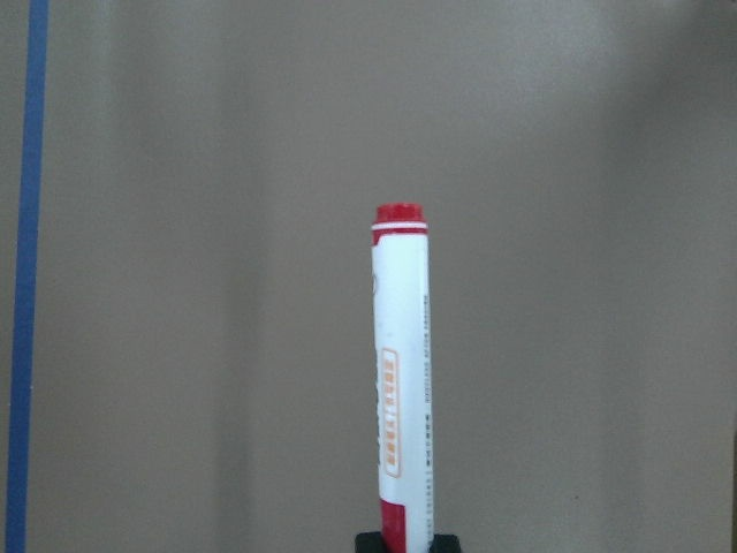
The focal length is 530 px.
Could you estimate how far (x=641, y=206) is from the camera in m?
0.29

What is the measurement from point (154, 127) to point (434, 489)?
0.24 m

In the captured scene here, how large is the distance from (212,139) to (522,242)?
0.561ft

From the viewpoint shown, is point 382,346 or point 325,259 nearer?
point 382,346

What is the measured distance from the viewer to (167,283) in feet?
0.90

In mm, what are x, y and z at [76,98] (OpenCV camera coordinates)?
(-149, -92, 272)

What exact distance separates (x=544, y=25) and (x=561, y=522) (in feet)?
0.87

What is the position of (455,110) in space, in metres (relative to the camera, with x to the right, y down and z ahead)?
(0.046, -0.089, 0.283)

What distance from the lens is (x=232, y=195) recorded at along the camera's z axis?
276 millimetres

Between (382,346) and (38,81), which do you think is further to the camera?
(38,81)

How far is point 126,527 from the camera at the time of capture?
271 millimetres

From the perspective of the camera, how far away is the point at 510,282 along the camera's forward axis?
284 mm

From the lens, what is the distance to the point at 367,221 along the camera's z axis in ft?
0.92

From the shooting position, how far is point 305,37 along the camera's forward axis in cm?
27.9

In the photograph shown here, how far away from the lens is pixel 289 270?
277mm

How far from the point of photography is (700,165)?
11.48 inches

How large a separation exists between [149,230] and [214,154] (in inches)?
2.02

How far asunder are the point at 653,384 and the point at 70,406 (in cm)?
30.5

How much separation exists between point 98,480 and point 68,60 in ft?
0.70

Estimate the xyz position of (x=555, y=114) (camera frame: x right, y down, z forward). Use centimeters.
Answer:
(10.0, -8.8, 28.7)
